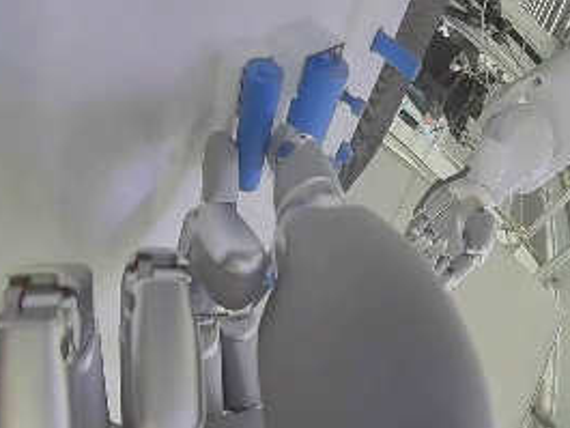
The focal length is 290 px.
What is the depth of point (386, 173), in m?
1.115
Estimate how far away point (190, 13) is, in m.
0.085
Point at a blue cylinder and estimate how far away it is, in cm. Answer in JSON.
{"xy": [321, 82], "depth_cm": 13.2}
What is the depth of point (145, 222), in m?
0.127
